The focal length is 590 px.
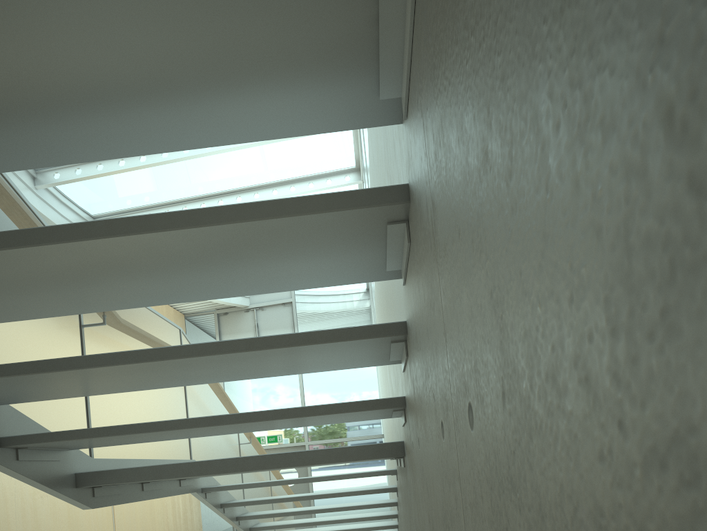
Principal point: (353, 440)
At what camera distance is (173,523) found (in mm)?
12624

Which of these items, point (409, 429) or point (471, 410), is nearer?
point (471, 410)

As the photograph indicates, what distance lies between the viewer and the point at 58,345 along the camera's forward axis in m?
2.70

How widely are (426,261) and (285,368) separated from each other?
1.08 m

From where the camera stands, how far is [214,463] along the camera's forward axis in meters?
2.66

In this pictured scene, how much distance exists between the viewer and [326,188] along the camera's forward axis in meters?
9.52

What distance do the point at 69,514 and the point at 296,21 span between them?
28.9 ft

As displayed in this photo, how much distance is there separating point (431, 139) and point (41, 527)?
8.37m

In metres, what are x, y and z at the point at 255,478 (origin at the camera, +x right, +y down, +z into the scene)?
(-1.10, 0.41, 6.58)

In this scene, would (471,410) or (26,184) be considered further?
(26,184)

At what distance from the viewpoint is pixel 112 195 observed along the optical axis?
9.04m

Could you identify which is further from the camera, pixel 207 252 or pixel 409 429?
pixel 409 429

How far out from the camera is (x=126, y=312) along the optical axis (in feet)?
11.4

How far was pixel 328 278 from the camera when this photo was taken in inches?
61.8

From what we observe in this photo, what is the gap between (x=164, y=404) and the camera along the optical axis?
3.98 m

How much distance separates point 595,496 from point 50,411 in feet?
8.89

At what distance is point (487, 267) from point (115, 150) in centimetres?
97

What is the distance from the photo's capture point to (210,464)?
266cm

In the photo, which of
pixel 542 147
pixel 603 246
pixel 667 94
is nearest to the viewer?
pixel 667 94

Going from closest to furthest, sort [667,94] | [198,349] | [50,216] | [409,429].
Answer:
[667,94] < [198,349] < [409,429] < [50,216]

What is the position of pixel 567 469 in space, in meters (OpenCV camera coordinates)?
(0.12, 0.02, 0.34)

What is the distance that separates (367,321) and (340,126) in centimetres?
1363

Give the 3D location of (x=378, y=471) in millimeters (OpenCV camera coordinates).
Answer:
(186, 232, 4463)
